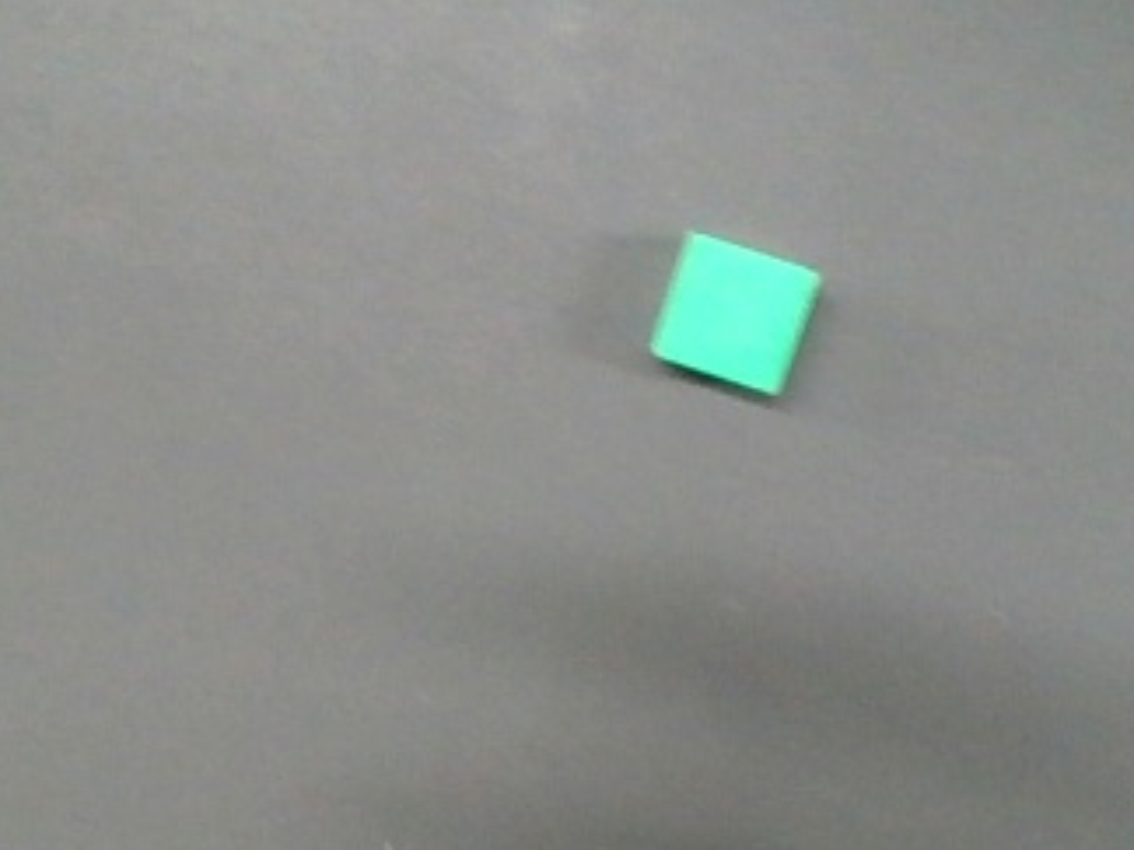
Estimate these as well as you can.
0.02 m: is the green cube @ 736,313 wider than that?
Yes
